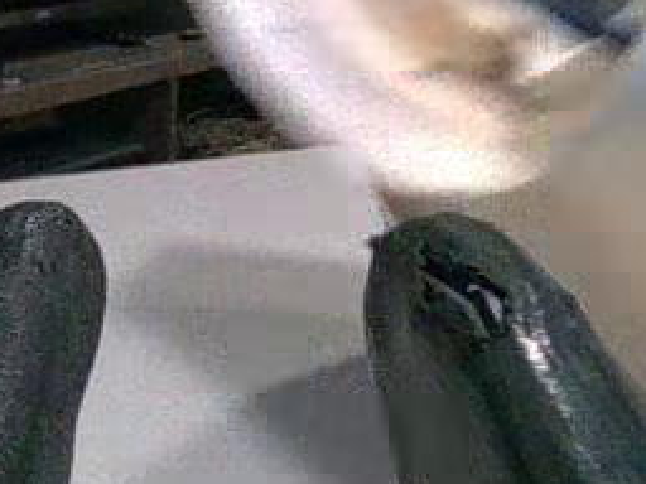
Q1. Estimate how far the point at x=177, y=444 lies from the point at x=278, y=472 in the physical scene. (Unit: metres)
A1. 0.037 m.

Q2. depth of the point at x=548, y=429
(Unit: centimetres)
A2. 7.0 cm.

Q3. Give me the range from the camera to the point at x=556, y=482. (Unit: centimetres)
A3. 6.7 cm.

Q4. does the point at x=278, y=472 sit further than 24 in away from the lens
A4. No.

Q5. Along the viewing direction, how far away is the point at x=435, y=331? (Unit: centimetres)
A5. 8.3 cm.

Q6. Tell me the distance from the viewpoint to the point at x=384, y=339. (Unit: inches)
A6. 3.9 in.

